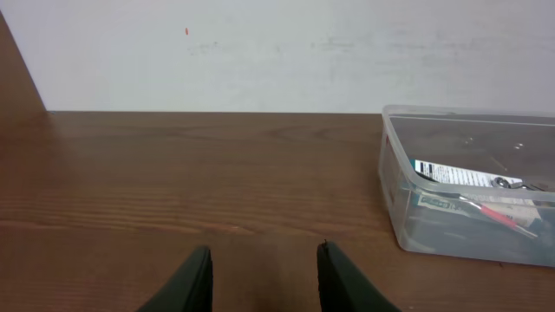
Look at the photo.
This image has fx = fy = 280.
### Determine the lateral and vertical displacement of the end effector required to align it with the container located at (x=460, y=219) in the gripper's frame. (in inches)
The gripper should go 6.5 inches to the right and 3.6 inches down.

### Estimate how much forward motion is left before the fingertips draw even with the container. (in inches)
Estimated 5.3 inches.

